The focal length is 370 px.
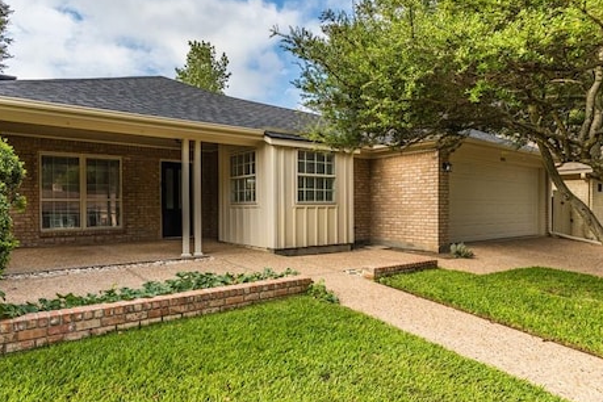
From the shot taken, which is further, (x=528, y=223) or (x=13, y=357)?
(x=528, y=223)

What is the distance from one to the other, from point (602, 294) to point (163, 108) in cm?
825

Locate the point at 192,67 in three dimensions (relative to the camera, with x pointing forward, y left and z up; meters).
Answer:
(27.40, 8.30, 10.02)

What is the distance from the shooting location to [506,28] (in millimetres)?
3868

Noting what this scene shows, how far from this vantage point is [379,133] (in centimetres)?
658

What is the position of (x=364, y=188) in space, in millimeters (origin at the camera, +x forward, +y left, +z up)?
(10760, -1741, 341)

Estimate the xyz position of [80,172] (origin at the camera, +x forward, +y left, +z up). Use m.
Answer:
(8.84, 5.59, 0.71)

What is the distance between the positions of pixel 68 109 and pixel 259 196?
4.27 metres

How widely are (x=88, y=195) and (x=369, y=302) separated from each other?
7642mm

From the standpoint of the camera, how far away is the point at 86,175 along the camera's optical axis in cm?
891

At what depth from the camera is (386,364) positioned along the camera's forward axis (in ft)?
10.5

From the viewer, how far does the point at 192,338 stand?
135 inches

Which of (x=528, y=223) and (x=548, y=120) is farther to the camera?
(x=528, y=223)

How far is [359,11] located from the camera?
6.27 m

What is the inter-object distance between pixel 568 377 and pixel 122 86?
32.0 feet

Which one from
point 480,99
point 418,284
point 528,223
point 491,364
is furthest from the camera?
point 528,223

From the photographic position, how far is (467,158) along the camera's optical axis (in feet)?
36.3

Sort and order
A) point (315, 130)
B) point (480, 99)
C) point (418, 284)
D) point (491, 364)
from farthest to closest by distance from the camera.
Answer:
point (315, 130) → point (418, 284) → point (480, 99) → point (491, 364)

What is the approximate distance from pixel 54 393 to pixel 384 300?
3969 millimetres

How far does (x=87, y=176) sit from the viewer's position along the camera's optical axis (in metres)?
8.94

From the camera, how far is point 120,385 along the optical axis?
255cm

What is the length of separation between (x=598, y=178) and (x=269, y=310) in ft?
15.8

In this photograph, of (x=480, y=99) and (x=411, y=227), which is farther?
(x=411, y=227)
